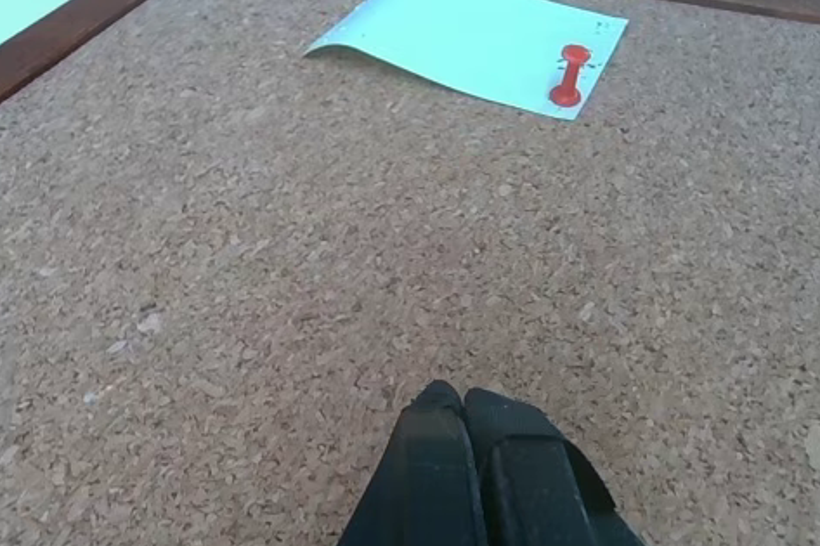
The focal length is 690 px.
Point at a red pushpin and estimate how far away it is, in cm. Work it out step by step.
Pixel: (567, 78)
Edges: (562, 108), (577, 44)
Apparent size = √((577 - 562)² + (108 - 44)²) = 66 px
Actual size ≈ 1.6 cm
Depth = focal length · actual size / apparent size = 690 · 1.6 / 66 = 16.7 cm
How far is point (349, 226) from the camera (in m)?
0.135
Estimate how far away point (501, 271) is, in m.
0.126
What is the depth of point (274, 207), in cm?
13.9
